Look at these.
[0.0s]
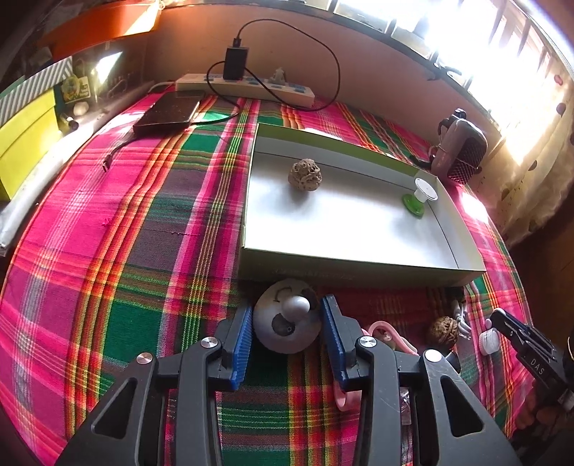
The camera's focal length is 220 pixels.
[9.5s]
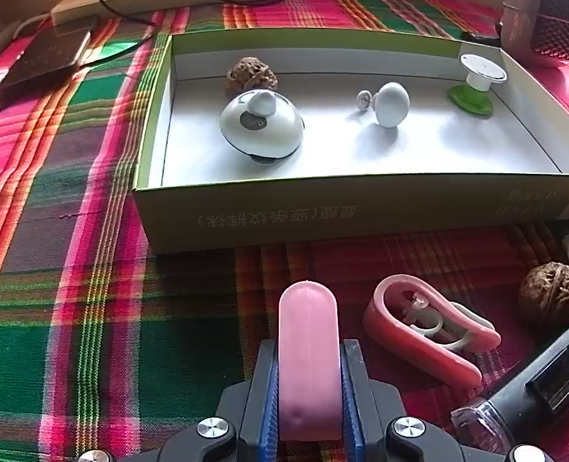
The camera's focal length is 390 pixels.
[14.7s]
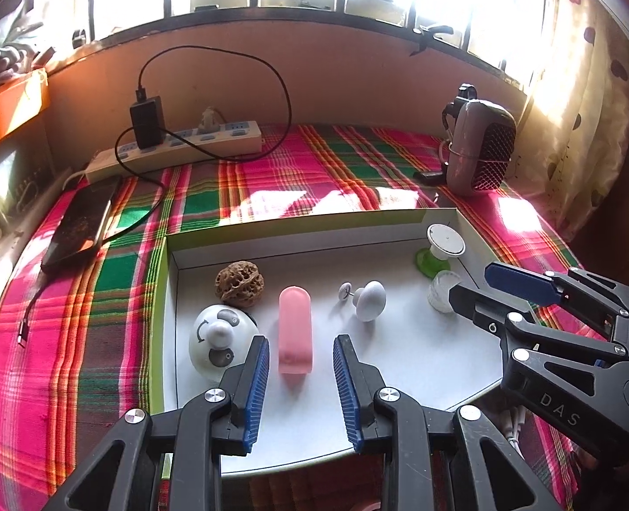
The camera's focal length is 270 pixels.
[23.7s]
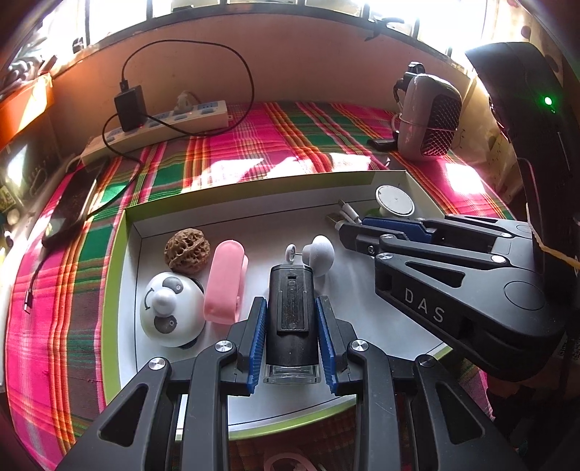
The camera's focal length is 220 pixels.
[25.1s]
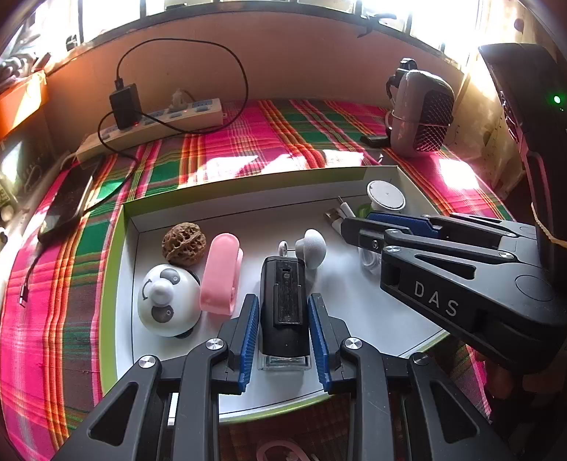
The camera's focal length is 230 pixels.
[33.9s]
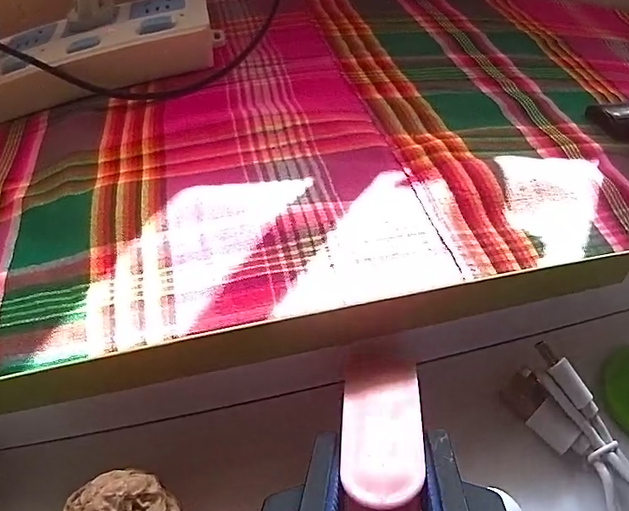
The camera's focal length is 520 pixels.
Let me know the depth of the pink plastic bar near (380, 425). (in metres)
0.108 m
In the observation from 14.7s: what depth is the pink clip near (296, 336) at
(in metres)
0.136 m
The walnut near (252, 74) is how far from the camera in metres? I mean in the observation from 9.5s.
0.202 m
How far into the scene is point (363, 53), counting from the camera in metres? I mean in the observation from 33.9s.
0.287 m
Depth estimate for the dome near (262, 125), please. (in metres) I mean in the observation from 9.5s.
0.181 m
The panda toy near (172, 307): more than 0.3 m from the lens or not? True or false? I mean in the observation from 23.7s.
False
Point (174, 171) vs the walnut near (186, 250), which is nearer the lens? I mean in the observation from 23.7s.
The walnut near (186, 250)
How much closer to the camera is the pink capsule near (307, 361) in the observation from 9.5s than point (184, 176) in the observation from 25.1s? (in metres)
0.112 m
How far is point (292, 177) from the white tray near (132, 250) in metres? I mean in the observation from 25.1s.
0.136 m
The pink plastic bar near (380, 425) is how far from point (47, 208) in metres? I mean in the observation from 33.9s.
0.168 m
